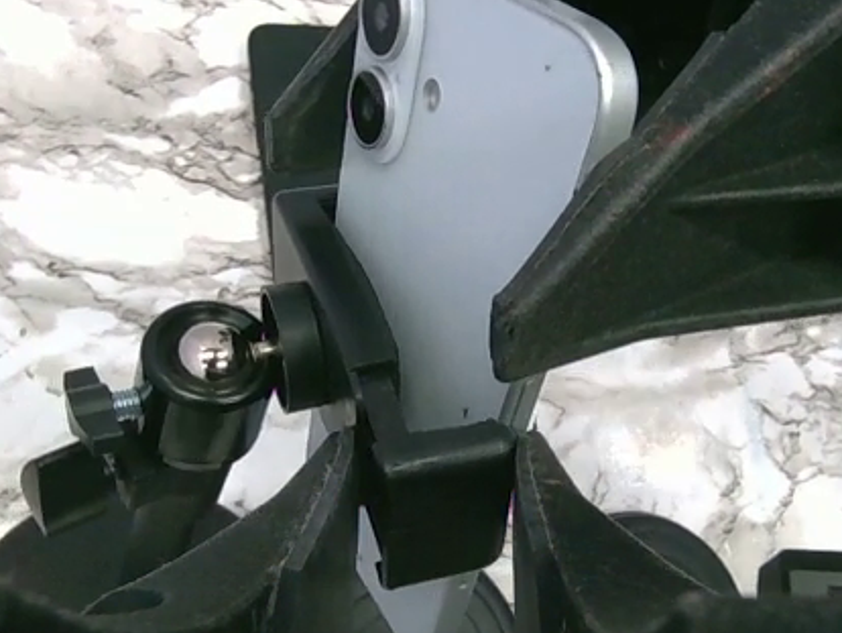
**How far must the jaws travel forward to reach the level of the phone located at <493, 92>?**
Something like 0.032 meters.

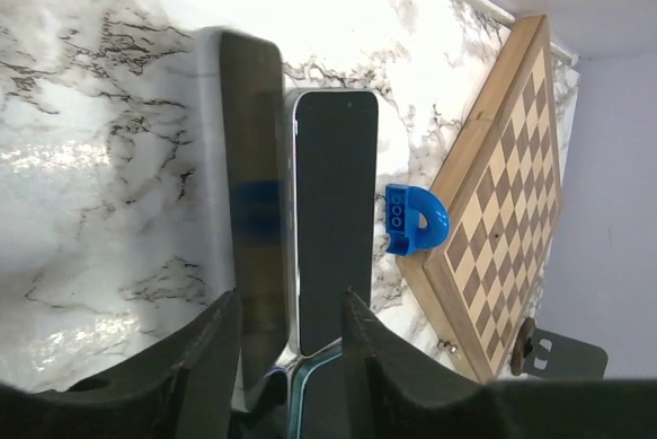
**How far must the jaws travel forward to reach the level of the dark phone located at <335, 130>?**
Something like 0.112 meters.

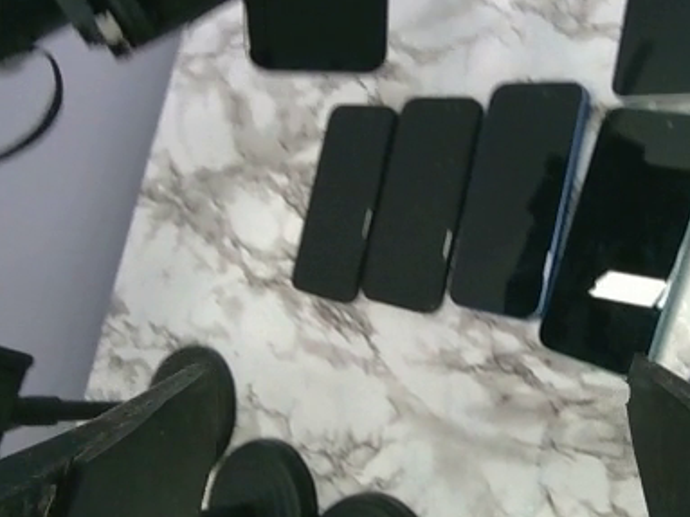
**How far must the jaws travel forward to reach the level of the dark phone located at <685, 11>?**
Something like 0.286 meters.

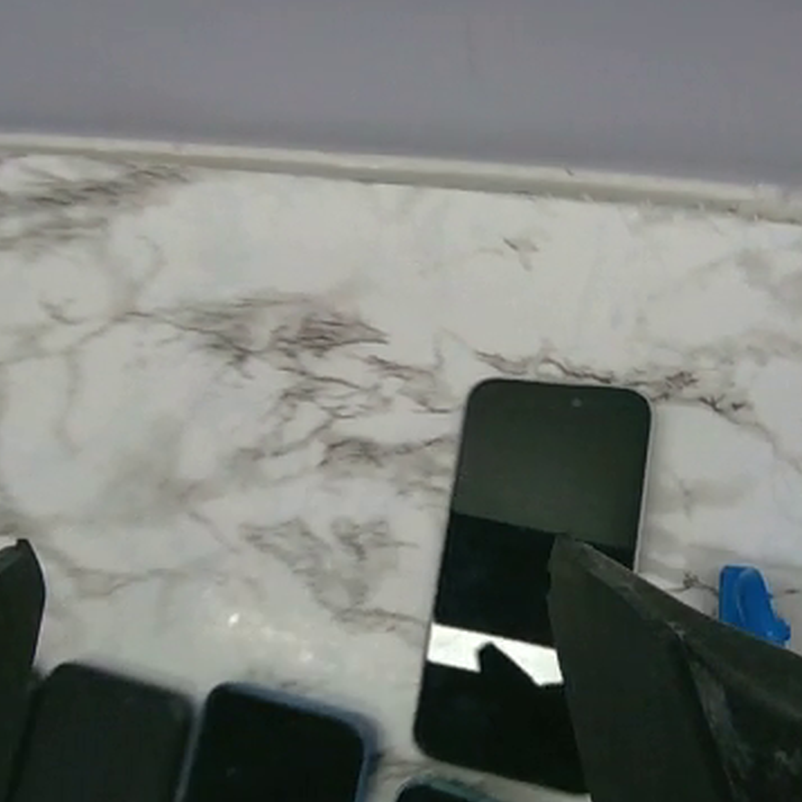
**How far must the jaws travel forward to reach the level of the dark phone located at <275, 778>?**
Something like 0.037 meters.

